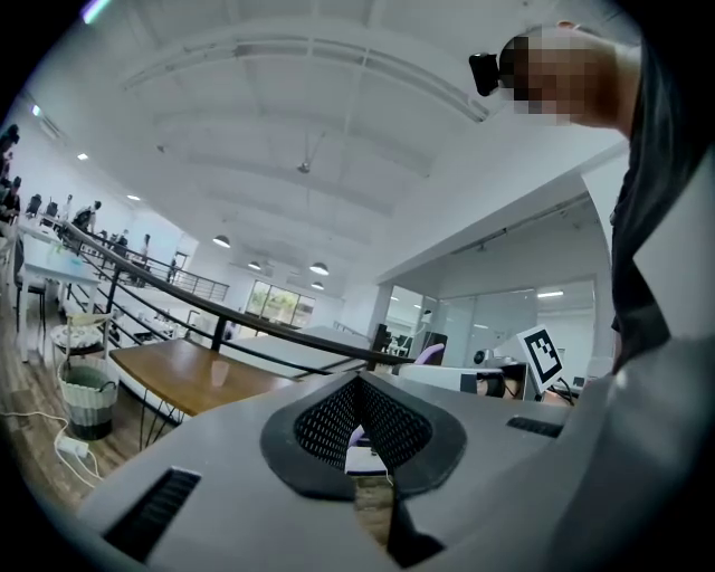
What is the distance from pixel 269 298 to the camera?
6817 millimetres

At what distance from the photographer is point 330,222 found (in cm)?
485.7

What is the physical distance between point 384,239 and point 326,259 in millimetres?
3604

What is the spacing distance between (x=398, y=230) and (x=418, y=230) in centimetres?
89.0

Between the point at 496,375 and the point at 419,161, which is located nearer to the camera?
the point at 496,375

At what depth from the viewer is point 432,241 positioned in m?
1.79

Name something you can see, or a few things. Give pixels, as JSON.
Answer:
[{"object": "table", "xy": [190, 379]}]

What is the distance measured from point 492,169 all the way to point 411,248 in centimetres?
140.3

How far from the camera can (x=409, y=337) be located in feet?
15.33

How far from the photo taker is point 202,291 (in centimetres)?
564.8

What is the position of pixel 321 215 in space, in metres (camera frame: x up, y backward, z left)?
(2.049, -4.601, 0.992)

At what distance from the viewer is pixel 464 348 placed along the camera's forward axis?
10.335ft

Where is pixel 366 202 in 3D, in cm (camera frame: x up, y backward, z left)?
(195.2, -370.9, -26.4)

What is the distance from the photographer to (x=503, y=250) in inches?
89.40

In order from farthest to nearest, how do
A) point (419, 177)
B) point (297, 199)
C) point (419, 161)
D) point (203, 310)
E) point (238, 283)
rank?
1. point (238, 283)
2. point (297, 199)
3. point (419, 177)
4. point (419, 161)
5. point (203, 310)

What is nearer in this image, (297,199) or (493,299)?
(493,299)

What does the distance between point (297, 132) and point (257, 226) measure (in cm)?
451.7

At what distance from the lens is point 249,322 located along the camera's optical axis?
3.583 ft
